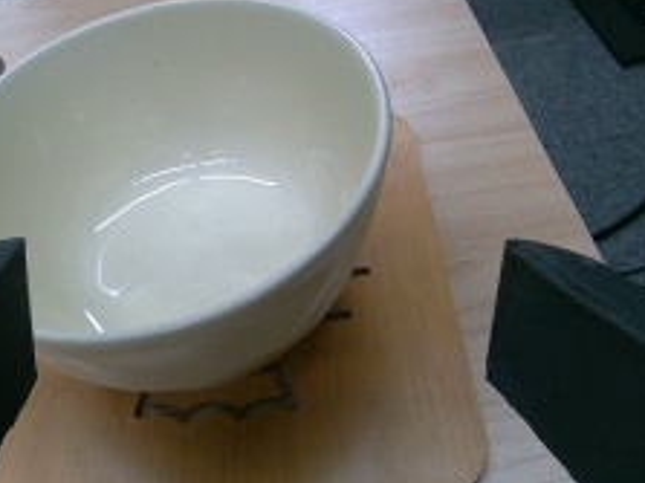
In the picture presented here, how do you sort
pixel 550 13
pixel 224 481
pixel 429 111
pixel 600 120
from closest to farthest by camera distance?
1. pixel 224 481
2. pixel 429 111
3. pixel 600 120
4. pixel 550 13

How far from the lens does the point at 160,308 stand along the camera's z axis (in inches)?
7.51

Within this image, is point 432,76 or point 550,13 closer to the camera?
point 432,76

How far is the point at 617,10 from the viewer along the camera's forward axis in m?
1.303

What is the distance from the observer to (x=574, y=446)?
0.085 metres

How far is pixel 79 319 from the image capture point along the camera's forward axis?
0.184m

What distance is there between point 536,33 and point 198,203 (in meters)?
1.259

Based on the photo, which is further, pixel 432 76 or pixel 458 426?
pixel 432 76

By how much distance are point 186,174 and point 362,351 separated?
0.280 ft

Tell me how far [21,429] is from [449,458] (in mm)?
121

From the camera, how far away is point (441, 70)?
261mm

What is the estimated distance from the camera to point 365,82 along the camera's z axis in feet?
0.534

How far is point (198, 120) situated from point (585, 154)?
1.025 metres

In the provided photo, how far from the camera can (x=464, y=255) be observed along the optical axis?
0.204 m

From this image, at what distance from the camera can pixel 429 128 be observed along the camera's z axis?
9.50 inches

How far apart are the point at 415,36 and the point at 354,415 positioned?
17.3 cm

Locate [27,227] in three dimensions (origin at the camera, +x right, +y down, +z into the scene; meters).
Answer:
(-0.092, -0.004, 0.183)

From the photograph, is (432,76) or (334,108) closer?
(334,108)

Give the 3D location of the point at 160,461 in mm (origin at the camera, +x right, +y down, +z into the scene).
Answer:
(-44, 60, 168)

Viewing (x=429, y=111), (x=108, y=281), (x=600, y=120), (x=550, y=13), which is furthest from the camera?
(x=550, y=13)

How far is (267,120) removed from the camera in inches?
7.97

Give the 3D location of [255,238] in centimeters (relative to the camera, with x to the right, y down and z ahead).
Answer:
(-2.2, -0.1, 20.1)

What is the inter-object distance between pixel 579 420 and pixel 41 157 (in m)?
0.166
